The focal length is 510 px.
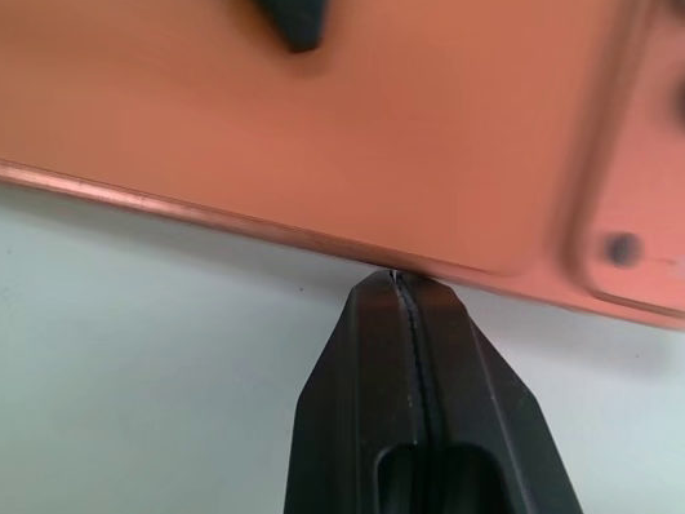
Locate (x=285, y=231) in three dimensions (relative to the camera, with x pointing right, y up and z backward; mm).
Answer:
(-10, 4, -88)

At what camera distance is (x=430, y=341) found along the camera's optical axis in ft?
0.230

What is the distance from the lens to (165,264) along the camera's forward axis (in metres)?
0.100

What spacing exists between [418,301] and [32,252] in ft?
0.238

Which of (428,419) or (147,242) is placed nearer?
(428,419)

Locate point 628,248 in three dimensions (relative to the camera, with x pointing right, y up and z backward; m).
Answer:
(0.056, 0.002, -0.097)

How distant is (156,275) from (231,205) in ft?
0.080

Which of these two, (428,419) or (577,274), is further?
(577,274)

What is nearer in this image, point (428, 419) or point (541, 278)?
point (428, 419)

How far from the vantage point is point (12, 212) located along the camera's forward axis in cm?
9.5

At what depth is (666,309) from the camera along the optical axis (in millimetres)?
100

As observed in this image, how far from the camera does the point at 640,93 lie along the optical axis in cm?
9.5

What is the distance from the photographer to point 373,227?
0.296 ft

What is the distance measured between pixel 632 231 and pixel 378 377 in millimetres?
65

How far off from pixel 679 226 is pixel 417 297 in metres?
0.059

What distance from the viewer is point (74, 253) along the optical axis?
3.82 inches

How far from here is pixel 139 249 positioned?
0.099 metres

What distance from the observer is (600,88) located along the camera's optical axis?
0.317 feet

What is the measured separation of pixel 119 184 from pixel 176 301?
0.025 meters

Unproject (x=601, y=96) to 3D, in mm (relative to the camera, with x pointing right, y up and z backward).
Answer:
(50, 31, -97)
